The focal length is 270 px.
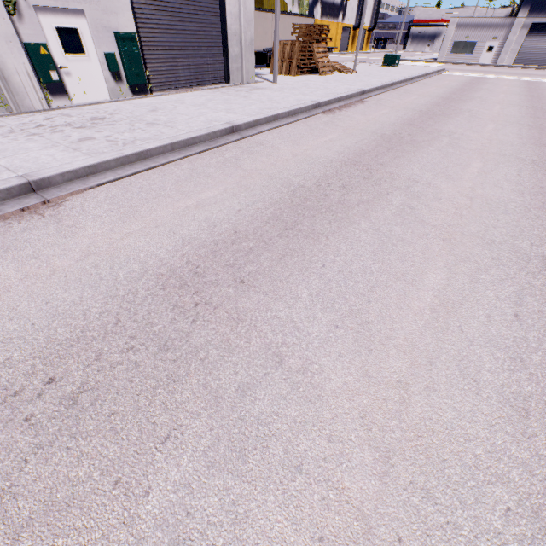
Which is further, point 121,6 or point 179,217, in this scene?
point 121,6

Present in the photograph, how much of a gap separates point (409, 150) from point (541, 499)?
291 inches

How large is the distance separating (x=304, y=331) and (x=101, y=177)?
488cm

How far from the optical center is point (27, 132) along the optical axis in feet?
21.4

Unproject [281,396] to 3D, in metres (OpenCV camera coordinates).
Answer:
(0.06, 0.96, 2.14)

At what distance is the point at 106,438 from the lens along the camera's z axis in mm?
1884

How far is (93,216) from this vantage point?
4156mm

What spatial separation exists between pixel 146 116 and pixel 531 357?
32.7 feet

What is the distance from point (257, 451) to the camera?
1.85m

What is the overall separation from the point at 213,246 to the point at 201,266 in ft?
1.44

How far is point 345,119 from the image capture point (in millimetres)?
9859

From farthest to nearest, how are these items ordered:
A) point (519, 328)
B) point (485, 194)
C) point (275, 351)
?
1. point (485, 194)
2. point (519, 328)
3. point (275, 351)

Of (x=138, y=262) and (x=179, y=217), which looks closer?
(x=138, y=262)

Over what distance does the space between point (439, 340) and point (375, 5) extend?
98.0 meters

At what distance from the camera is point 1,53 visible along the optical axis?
768cm

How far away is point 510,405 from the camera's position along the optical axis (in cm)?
213

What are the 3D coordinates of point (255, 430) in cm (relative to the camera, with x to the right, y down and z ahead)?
(-12, 112, 195)

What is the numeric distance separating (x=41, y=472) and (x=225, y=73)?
17.5m

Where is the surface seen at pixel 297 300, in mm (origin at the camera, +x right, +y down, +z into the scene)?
(261, 297, 2926)

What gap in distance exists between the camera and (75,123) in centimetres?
731

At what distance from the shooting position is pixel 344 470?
5.83 ft

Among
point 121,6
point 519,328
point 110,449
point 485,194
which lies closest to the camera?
point 110,449

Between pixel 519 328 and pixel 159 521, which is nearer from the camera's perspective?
pixel 159 521
